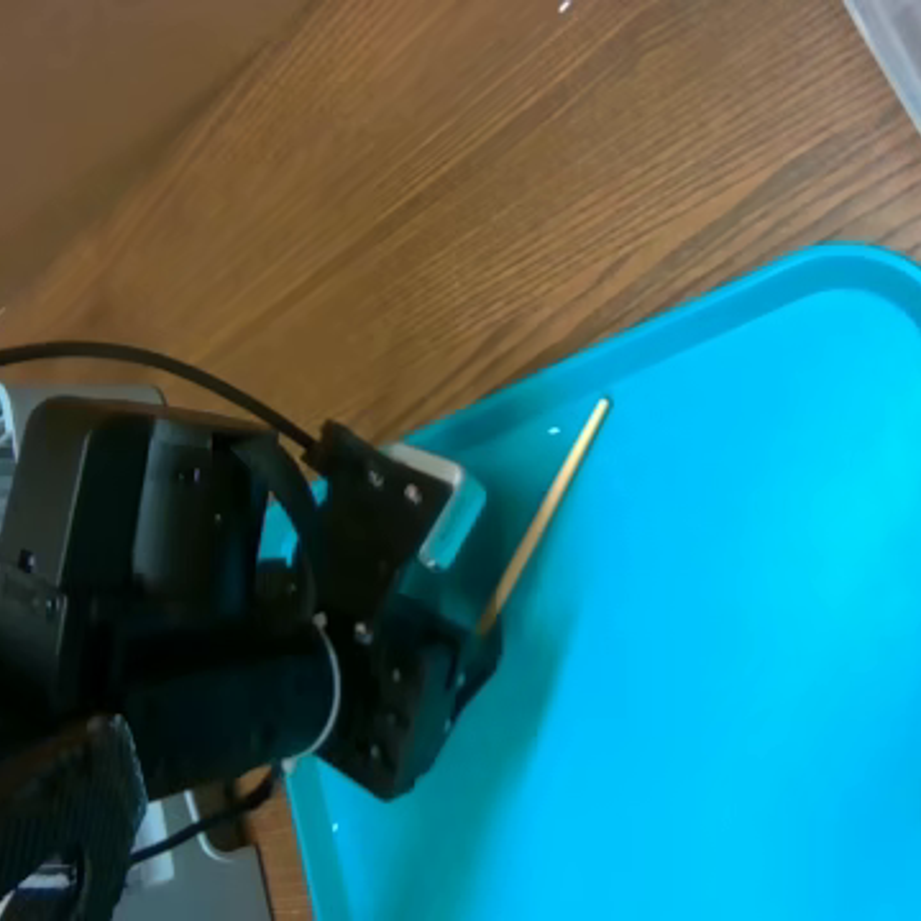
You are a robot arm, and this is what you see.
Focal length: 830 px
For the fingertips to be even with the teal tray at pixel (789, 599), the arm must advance 0.21 meters.
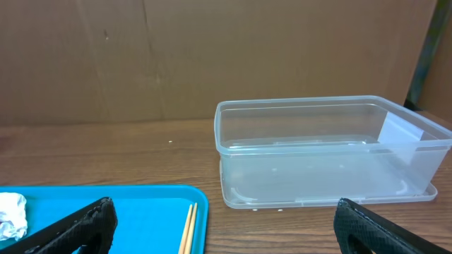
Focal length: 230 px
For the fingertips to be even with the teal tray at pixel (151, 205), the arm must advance 0.19 meters.
